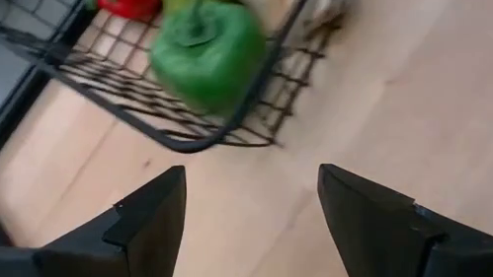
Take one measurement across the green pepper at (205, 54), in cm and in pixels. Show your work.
Actual size ≈ 6.9 cm
Opposite edges: (184, 101), (230, 4)
Size in the image = sqrt((230 - 184)^2 + (101 - 4)^2) = 107 px
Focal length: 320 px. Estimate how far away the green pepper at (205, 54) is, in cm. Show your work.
Depth = focal length * actual size / size in the image = 320 * 6.9 / 107 = 20.6 cm
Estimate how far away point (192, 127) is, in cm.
26.8
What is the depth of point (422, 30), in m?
0.221
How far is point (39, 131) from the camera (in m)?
0.345
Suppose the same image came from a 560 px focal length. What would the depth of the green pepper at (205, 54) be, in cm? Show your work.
Depth = focal length * actual size / size in the image = 560 * 6.9 / 107 = 36.1 cm
